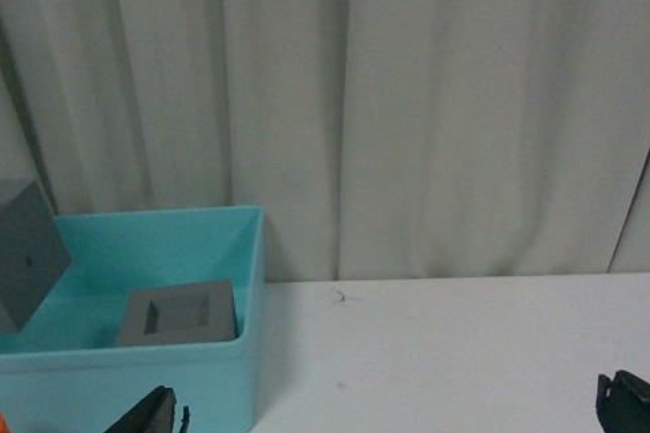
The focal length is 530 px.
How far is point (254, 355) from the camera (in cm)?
42.6
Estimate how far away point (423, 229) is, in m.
0.587
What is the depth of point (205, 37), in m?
0.474
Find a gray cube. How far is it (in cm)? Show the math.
Position in the image: (189, 312)
Edges: (122, 322), (233, 309)
Apparent size = √((233 − 122)² + (322 − 309)²) = 112 px
Real size ≈ 8.9 cm
Depth = focal length × real size / apparent size = 530 × 8.9 / 112 = 42.1 cm
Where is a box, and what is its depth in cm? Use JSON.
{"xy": [60, 381], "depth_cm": 37.6}
